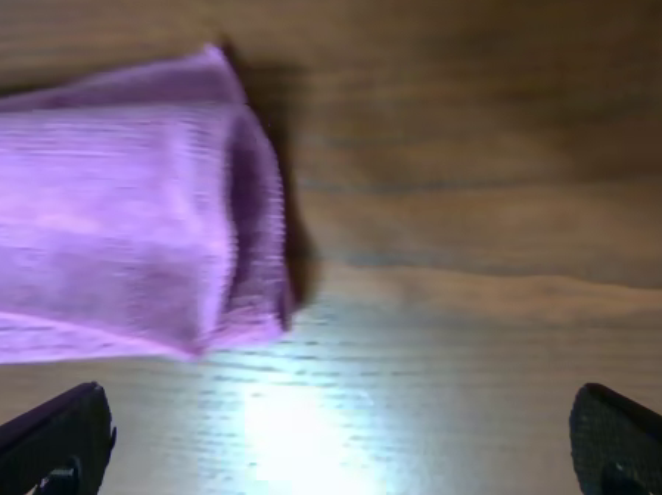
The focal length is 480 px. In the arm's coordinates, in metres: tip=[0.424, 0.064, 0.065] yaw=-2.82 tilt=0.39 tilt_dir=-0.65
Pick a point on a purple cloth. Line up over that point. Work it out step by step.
Purple cloth: pixel (75, 204)
Going straight down, the gripper lands at: (384, 322)
Gap right in the picture ≈ -0.103 m
Gap up in the picture ≈ 0.042 m
Picture right, in the arm's axes = (cos(yaw), sin(yaw)) = (cos(-2.82), sin(-2.82)) = (-0.949, -0.316)
Picture up, in the arm's axes = (-sin(yaw), cos(yaw)) = (0.316, -0.949)
Move = gap right × picture right + gap up × picture up = -0.103 × (-0.949, -0.316) + 0.042 × (0.316, -0.949) = (0.111, -0.007) m
New position = tip + move = (0.424, 0.064) + (0.111, -0.007) = (0.535, 0.057) m
Distance to move = √(0.111² + (-0.007)²) = 0.111 m
Already lined up (within 0.02 m)? 0.111 ≥ 0.02, so no
